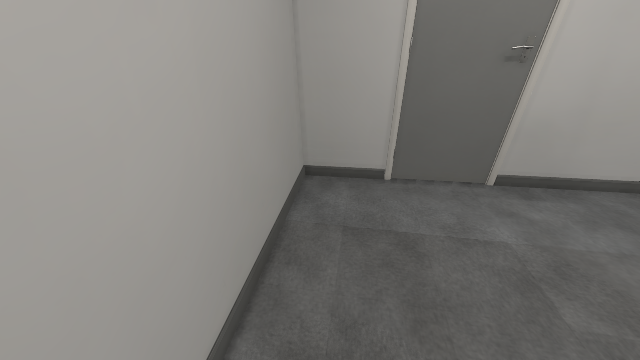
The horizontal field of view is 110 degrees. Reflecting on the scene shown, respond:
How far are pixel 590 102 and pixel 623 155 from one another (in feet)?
1.778

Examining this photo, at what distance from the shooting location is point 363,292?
111.8cm

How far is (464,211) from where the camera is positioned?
1.639 m

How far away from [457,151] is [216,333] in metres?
1.984

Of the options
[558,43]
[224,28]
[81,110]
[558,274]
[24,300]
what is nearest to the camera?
[24,300]

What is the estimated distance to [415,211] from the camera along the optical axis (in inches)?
65.09

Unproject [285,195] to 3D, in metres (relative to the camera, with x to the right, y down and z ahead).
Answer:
(-0.248, 0.111, 1.628)

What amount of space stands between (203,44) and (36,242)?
62.6cm

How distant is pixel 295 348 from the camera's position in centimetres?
91.7

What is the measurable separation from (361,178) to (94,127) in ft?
6.080

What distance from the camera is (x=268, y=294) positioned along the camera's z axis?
3.682 ft

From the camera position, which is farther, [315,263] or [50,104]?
[315,263]

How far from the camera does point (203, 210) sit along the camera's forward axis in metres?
0.744

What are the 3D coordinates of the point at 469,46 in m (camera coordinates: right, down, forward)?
(0.986, -0.881, 1.494)

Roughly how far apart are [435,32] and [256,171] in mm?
1462

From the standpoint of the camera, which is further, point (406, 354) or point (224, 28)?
point (406, 354)

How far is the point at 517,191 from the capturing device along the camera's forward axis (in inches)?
72.46

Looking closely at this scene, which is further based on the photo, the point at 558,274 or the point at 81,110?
the point at 558,274

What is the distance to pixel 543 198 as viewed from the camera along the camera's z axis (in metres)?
1.749

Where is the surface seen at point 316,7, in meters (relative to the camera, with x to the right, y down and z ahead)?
(-0.023, -1.157, 1.519)

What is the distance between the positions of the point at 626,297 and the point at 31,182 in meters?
2.081

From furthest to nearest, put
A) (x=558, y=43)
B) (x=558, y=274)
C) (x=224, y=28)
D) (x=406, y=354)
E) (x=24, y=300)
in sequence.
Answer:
(x=558, y=43), (x=558, y=274), (x=406, y=354), (x=224, y=28), (x=24, y=300)

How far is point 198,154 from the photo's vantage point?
705mm
